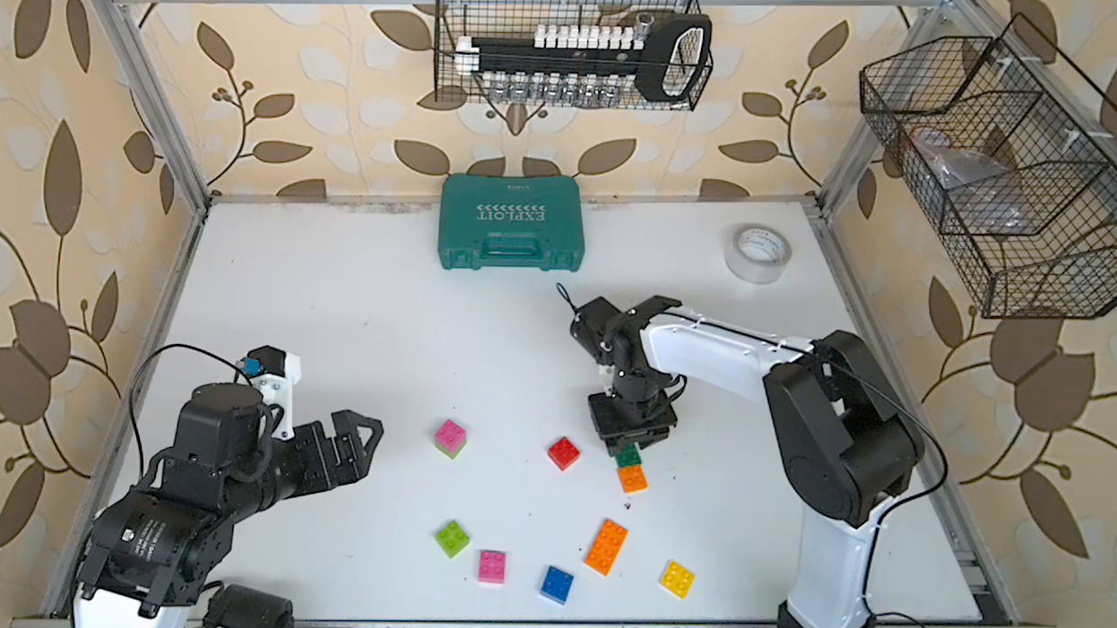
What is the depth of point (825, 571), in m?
0.59
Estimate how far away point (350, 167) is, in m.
1.20
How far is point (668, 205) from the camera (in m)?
1.23
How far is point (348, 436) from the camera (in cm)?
62.7
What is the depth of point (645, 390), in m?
0.78
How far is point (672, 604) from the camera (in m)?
0.81
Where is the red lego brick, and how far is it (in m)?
(563, 452), 0.904 m
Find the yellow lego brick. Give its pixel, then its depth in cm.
(678, 580), 81.2 cm
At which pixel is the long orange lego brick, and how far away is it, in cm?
(603, 551), 83.2 cm
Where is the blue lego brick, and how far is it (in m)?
(557, 582), 0.802 m
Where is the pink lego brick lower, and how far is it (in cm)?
(493, 564), 81.5 cm
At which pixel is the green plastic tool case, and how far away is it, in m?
(486, 222), 1.141 m
